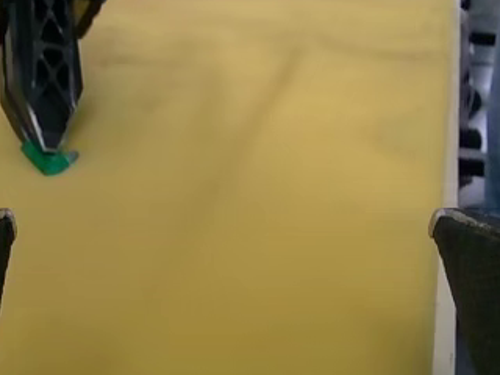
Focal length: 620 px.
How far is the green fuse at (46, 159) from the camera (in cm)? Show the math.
Actual size ~ 1.7 cm
Edge pixels: (26, 155), (69, 165)
Apparent size = sqrt((69 - 26)**2 + (165 - 155)**2) = 44 px
Depth = focal length * actual size / apparent size = 620 * 1.7 / 44 = 24.0 cm
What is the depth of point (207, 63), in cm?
30.4
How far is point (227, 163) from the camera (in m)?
0.22
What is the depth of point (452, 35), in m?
0.32
